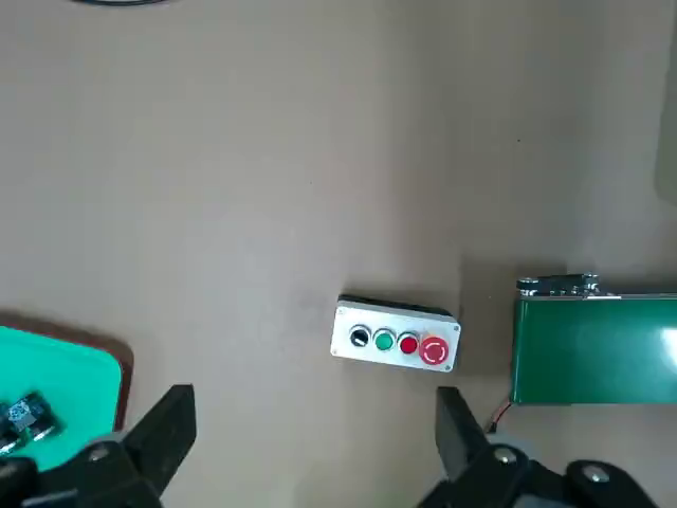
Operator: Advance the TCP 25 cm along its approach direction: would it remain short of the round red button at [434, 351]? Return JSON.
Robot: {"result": true}
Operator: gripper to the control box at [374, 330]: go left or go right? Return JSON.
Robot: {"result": "right"}
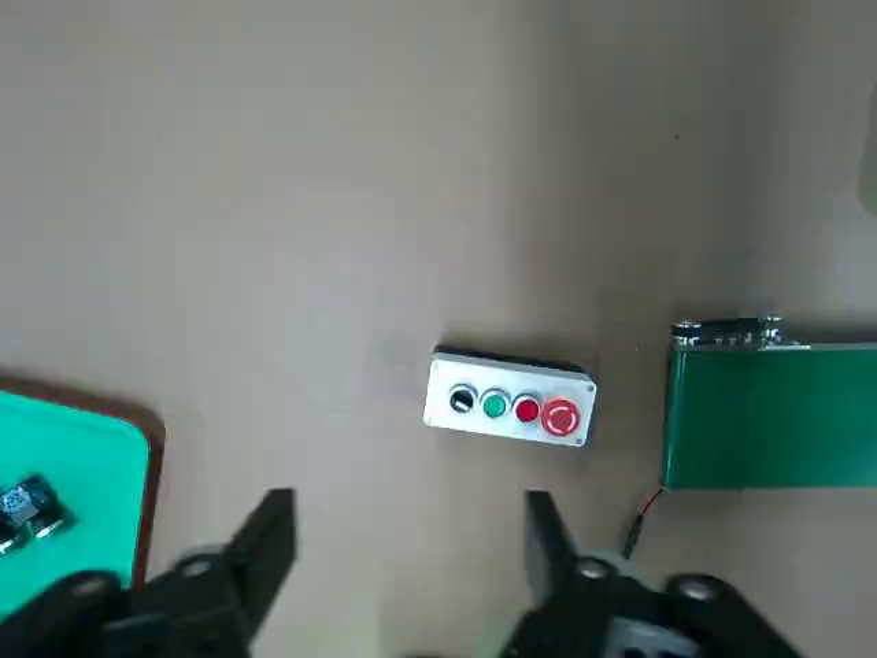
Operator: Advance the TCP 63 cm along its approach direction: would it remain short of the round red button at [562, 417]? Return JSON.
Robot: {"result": false}
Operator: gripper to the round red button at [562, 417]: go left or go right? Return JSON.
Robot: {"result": "right"}
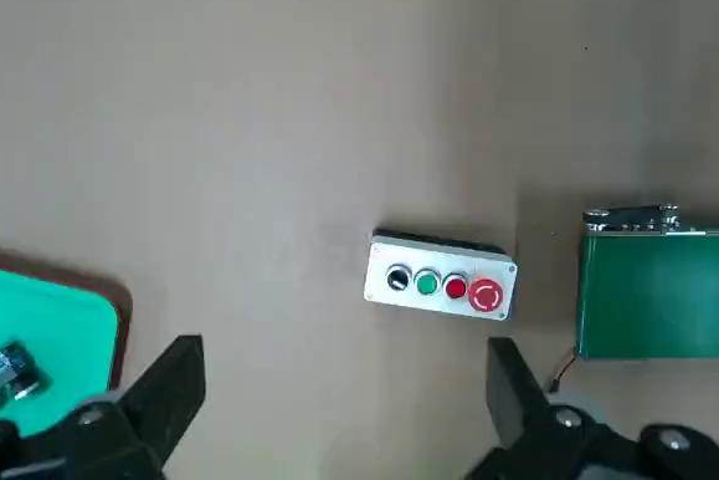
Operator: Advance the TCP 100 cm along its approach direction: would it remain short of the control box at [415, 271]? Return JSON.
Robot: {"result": false}
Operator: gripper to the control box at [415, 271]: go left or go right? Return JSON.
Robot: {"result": "right"}
